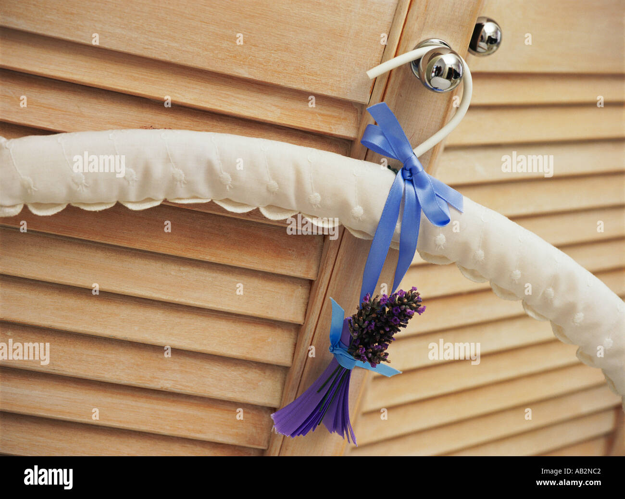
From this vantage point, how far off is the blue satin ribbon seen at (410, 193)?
Roughly 17.1 inches

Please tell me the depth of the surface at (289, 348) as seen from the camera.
Roughly 19.9 inches

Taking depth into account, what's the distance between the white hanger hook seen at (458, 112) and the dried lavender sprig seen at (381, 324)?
Roughly 5.5 inches

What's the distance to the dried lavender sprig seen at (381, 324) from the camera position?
Roughly 16.8 inches

